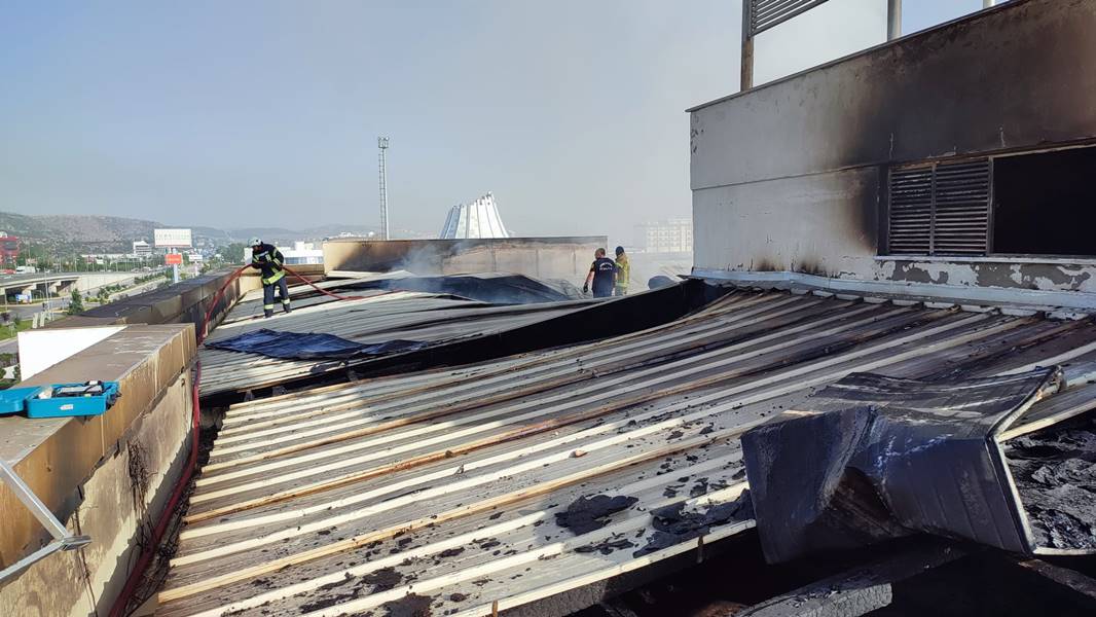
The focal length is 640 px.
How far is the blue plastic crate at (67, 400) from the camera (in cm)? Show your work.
Endpoints: (27, 401), (118, 397)
Real size ≈ 33.7 cm
Size in the image = √((118 - 27)² + (401 - 397)²) = 91 px
Depth = focal length · real size / size in the image = 640 · 33.7 / 91 = 237.0 cm
